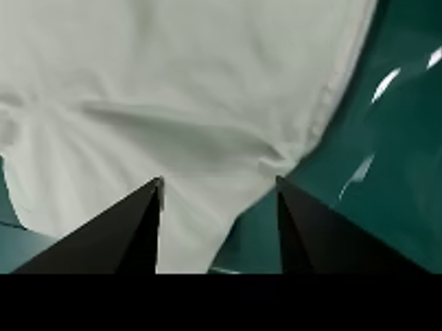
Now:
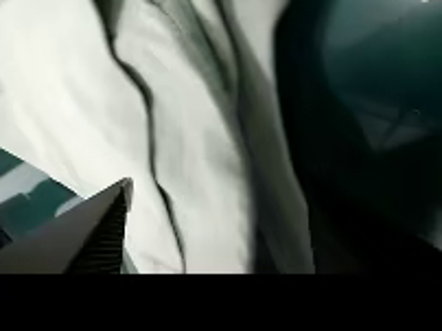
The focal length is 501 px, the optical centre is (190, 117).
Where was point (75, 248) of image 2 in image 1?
on the gripper
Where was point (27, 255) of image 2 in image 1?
on the gripper
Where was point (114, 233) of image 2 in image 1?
on the gripper
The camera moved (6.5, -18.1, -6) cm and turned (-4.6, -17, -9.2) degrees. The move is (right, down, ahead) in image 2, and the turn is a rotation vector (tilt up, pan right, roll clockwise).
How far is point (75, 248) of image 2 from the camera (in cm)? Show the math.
In image 1: it moves with the camera, so can't triangulate
Estimated depth ≈ 12.1 cm
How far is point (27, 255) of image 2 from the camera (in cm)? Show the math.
In image 1: it moves with the camera, so can't triangulate
Estimated depth ≈ 11.3 cm
